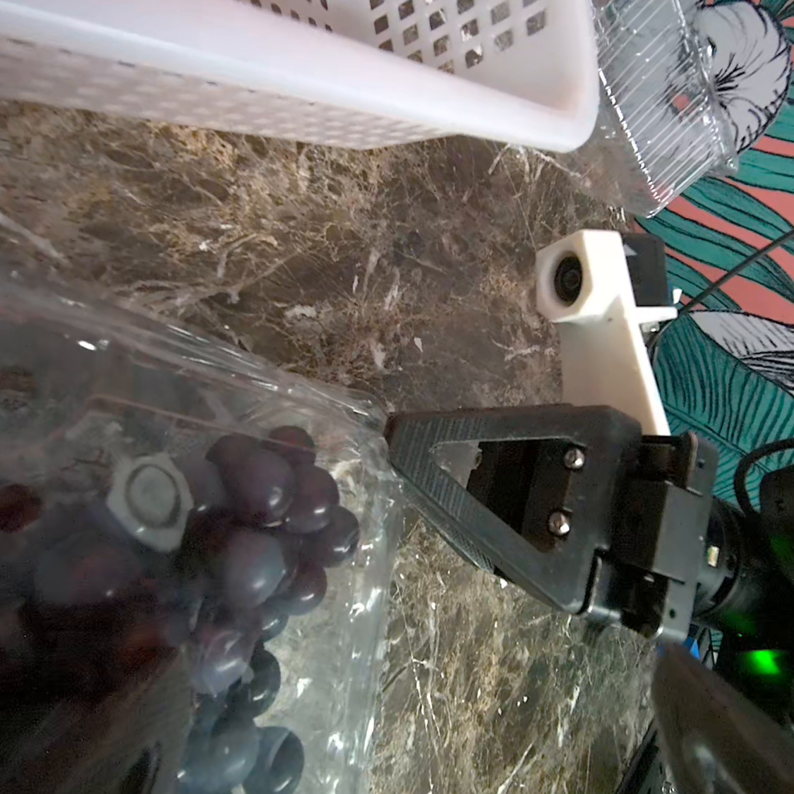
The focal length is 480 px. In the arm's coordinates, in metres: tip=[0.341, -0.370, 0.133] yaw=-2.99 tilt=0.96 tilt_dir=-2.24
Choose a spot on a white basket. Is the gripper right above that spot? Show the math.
White basket: at (275, 63)
Spot straight below the gripper: (266, 610)
Gap right in the picture ~ -0.033 m
Gap up in the picture ~ 0.108 m
Picture right, in the arm's axes = (cos(yaw), sin(yaw)) = (cos(-2.99), sin(-2.99)) = (-0.989, -0.151)
Picture up, in the arm's axes = (-sin(yaw), cos(yaw)) = (0.151, -0.989)
Move = gap right * picture right + gap up * picture up = -0.033 * (-0.989, -0.151) + 0.108 * (0.151, -0.989) = (0.049, -0.102) m
Target = tip + move = (0.341, -0.370) + (0.049, -0.102) = (0.390, -0.472) m
Length of the move = sqrt(0.049**2 + (-0.102)**2) = 0.113 m
Lined up (within 0.02 m)? 0.113 >= 0.02, so no
